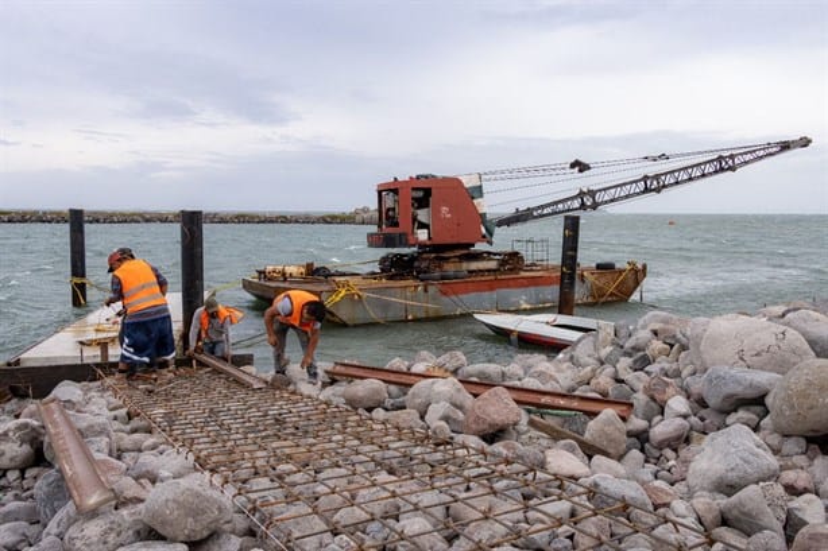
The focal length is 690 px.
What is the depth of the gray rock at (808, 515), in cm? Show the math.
Edge pixels: (786, 514), (827, 514)
Real size ≈ 26.5 cm
Size in the image = 827 - 786 = 41 px
Distance = focal length * real size / size in the image = 690 * 26.5 / 41 = 446.0 cm
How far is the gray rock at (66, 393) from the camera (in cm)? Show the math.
Edge pixels: (53, 388), (85, 403)
Real size ≈ 33.3 cm
Size in the image = sqrt((85 - 53)^2 + (403 - 388)^2) = 35 px
Distance = focal length * real size / size in the image = 690 * 33.3 / 35 = 656.5 cm
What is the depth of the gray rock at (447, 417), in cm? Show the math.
Edge pixels: (426, 411), (463, 420)
Real size ≈ 34.3 cm
Size in the image = sqrt((463 - 426)^2 + (420 - 411)^2) = 38 px
Distance = focal length * real size / size in the image = 690 * 34.3 / 38 = 622.8 cm
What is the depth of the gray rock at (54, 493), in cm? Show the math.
Edge pixels: (56, 469), (43, 524)
Real size ≈ 35.5 cm
Size in the image = sqrt((56 - 43)^2 + (524 - 469)^2) = 57 px
Distance = focal length * real size / size in the image = 690 * 35.5 / 57 = 429.7 cm
